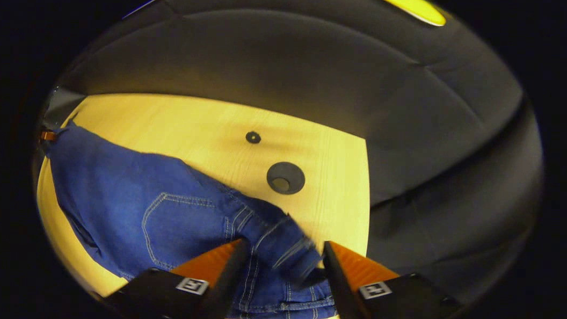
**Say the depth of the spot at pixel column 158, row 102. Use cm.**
about 33.8 centimetres

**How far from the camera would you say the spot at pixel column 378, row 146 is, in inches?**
about 13.5 inches

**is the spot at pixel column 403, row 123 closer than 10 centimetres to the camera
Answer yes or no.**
no

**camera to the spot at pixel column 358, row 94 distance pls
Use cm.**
about 25.3 centimetres

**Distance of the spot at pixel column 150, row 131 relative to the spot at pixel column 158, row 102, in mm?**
about 115 millimetres

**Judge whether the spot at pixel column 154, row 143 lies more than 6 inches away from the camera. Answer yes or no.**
yes

